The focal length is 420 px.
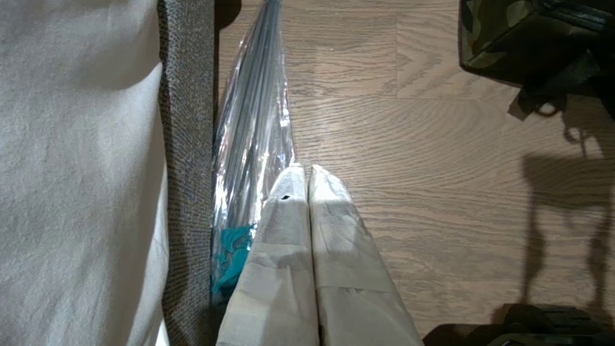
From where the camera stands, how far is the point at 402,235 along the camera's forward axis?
1.990 ft

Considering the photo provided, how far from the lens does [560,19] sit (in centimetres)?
48.5

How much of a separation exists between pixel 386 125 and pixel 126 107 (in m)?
0.461

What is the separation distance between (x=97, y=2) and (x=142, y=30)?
0.053 meters

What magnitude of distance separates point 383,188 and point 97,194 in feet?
1.595

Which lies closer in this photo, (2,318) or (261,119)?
(2,318)

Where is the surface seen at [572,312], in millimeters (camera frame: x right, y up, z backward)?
(352, -187, -585)

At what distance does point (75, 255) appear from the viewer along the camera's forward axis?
0.147 metres

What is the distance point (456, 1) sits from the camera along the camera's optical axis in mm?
652

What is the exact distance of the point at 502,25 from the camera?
21.36 inches

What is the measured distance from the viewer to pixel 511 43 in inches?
21.67

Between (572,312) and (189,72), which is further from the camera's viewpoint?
(572,312)

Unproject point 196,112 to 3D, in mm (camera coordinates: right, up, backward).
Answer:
(-103, 55, -383)

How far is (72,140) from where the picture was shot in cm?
15.9

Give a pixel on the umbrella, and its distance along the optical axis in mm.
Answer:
[252,123], 581 mm

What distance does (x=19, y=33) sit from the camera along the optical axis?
133mm

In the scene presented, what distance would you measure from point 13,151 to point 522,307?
0.644 m
